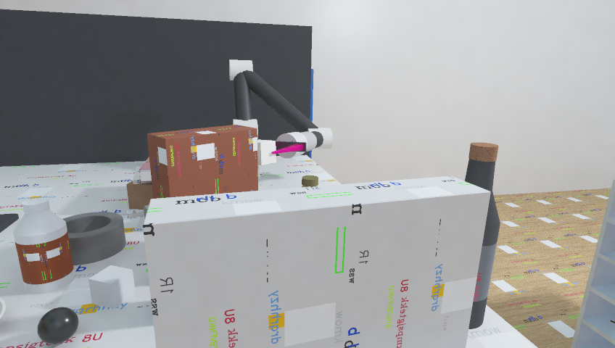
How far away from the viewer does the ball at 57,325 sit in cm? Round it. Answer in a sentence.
The photo places the ball at 57,325 at a depth of 41 centimeters.
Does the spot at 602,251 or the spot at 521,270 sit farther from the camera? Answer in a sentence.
Measured from the camera, the farther of the spot at 602,251 and the spot at 521,270 is the spot at 521,270.
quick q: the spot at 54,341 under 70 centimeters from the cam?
yes
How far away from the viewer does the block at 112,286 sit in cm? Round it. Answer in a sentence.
By my estimate, the block at 112,286 is 48 centimeters from the camera.
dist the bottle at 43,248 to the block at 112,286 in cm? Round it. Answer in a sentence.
The estimated distance from the block at 112,286 to the bottle at 43,248 is 12 centimeters.
